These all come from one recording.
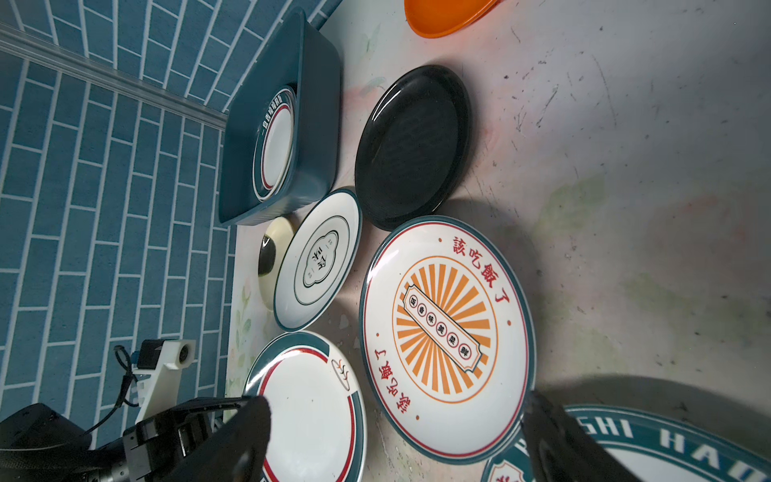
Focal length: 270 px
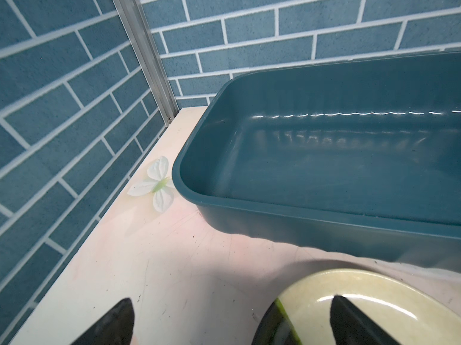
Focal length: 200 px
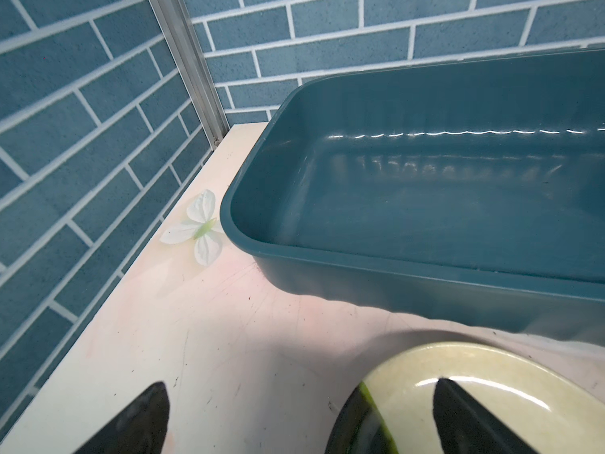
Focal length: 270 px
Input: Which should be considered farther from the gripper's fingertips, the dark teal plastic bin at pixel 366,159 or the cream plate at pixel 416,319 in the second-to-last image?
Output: dark teal plastic bin
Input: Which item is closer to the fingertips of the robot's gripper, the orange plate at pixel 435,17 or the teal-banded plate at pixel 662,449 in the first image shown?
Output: teal-banded plate
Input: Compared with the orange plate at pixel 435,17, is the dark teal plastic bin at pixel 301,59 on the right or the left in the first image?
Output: left
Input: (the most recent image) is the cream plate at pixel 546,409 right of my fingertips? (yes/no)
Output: Yes.
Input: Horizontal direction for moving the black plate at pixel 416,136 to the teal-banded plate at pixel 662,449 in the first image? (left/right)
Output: right
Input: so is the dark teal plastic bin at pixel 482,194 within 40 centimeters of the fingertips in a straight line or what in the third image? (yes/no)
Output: Yes.
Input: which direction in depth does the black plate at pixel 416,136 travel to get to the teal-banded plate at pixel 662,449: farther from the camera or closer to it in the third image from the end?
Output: closer
